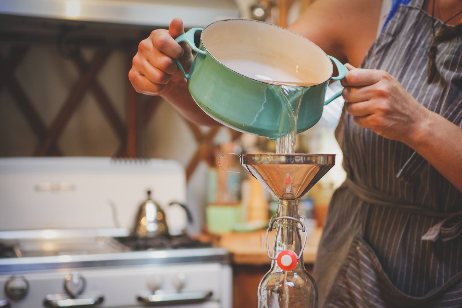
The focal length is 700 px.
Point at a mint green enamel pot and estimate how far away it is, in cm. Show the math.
Location: (254, 64)
Edges: (175, 61), (340, 91)
Span in the image = √((340 - 175)² + (91 - 61)²) = 168 px
Real span ≈ 28.8 cm
Distance from the camera = focal length · real span / span in the image = 700 · 28.8 / 168 = 120.0 cm
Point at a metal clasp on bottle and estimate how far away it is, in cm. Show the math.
Location: (302, 228)
Edges: (283, 269), (290, 216)
Span in the image = √((290 - 283)² + (269 - 216)²) = 53 px
Real span ≈ 8.7 cm
Distance from the camera = focal length · real span / span in the image = 700 · 8.7 / 53 = 114.9 cm
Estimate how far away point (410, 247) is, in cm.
132.7
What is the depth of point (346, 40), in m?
1.444
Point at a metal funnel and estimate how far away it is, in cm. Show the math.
Location: (288, 172)
Edges: (242, 165), (328, 170)
Span in the image = √((328 - 242)² + (170 - 165)²) = 86 px
Real span ≈ 13.6 cm
Distance from the camera = focal length · real span / span in the image = 700 · 13.6 / 86 = 110.7 cm
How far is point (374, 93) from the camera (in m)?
1.161
